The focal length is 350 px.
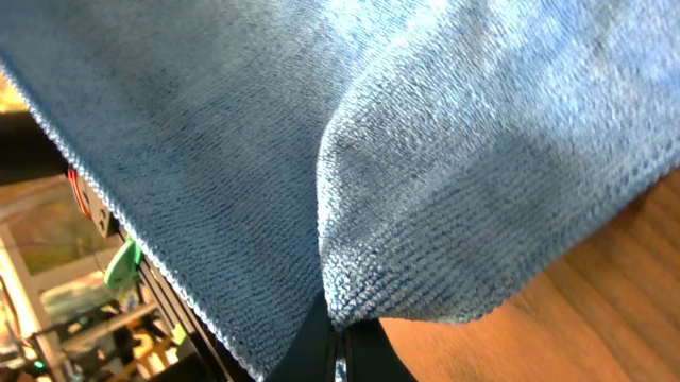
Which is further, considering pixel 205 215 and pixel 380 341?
pixel 205 215

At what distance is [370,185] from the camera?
0.103 meters

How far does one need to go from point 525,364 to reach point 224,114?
15.2cm

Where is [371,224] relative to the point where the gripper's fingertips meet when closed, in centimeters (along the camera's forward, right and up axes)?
(0.0, 1.0, 2.5)

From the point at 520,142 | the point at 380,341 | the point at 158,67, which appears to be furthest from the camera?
the point at 158,67

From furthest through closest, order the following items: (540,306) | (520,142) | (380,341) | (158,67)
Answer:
(158,67) → (540,306) → (520,142) → (380,341)

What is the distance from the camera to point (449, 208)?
0.094 metres

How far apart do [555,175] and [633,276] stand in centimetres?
4.1

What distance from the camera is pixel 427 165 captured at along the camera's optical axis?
3.97 inches

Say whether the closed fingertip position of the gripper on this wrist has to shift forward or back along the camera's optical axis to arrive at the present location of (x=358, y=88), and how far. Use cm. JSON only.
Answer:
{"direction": "forward", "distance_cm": 1.9}

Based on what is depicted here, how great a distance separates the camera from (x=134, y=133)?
0.143 metres

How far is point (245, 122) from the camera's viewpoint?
0.456 feet

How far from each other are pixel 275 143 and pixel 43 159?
0.288m

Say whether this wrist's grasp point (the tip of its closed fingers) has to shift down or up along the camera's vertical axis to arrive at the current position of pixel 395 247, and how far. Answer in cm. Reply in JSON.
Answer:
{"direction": "up", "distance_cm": 2.0}

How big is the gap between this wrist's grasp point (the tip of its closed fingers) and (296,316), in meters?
0.019

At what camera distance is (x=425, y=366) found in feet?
0.515

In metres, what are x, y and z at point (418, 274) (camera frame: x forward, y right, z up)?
(0.085, 0.020, -0.021)

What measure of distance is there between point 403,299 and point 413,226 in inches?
0.77

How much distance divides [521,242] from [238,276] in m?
0.086

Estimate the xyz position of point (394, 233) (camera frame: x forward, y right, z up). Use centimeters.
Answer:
(9.1, 1.5, -1.2)

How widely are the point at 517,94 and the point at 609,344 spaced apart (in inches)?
3.33

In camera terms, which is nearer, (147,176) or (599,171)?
(599,171)

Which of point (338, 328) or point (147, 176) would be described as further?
point (147, 176)

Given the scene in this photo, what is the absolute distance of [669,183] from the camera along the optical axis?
0.088 metres

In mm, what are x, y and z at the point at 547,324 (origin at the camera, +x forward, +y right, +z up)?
(119, 73, -47)

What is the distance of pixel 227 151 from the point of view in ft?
0.445

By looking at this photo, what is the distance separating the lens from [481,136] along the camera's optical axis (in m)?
0.099
